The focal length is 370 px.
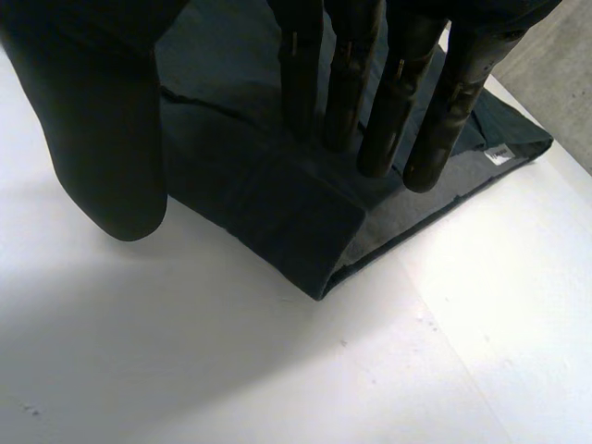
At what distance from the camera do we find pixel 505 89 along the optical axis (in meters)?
0.62

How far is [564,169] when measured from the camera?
1.512 ft

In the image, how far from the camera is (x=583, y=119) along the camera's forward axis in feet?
1.77

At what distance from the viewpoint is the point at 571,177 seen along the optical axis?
17.83 inches

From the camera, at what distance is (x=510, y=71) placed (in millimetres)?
609

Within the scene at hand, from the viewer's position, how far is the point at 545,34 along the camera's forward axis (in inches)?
22.32

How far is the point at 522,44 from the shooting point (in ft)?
1.94

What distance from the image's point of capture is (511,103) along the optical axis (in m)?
0.58

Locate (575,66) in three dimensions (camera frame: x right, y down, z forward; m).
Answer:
(0.424, -0.229, 0.541)

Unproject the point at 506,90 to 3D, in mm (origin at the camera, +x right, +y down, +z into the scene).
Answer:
(364, -220, 615)

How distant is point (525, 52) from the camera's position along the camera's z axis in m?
0.59

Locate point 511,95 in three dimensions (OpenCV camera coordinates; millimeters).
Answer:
(364, -206, 602)
